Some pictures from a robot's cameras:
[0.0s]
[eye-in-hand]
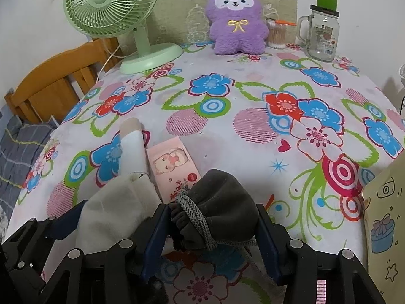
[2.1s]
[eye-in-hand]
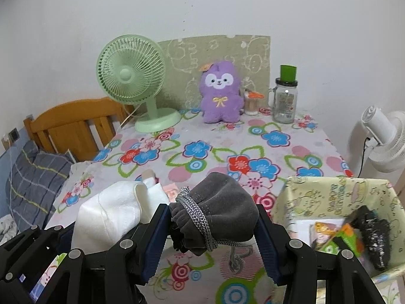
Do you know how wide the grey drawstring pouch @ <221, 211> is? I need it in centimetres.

5.2

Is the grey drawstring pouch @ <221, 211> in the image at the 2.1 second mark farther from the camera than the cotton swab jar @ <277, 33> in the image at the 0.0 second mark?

No.

